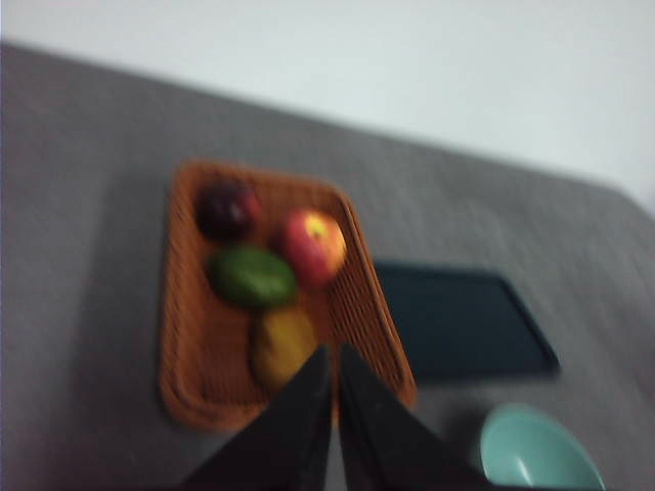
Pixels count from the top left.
Prompt: Estimate the dark red fruit @ (228, 207)'s real width, not how big it looks in the image.
A. 6.2 cm B. 3.7 cm C. 10.3 cm
Response: A.

Prompt: Does the red-and-yellow apple @ (312, 244) measure wider than 3 cm across?
A. Yes B. No
Response: A.

Prompt: The teal-green bowl @ (528, 449) — depth?
A. 241.5 cm B. 136.4 cm C. 43.5 cm D. 77.1 cm
Response: C.

Prompt: How wide does the hand have to open to take the green fruit @ (247, 275)?
A. 4.0 cm B. 7.7 cm
Response: B.

Prompt: Please tell me the depth of the wicker basket @ (210, 391) as seen from the camera.
A. 80.4 cm B. 36.9 cm C. 17.0 cm D. 174.8 cm
Response: B.

